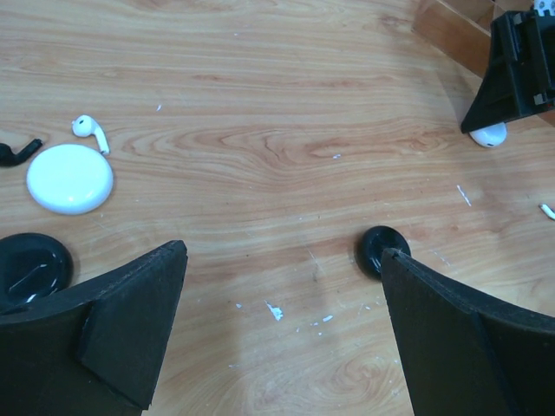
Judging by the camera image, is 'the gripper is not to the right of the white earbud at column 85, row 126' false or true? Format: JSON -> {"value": "false"}
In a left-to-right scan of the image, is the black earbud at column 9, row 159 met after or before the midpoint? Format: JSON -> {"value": "before"}
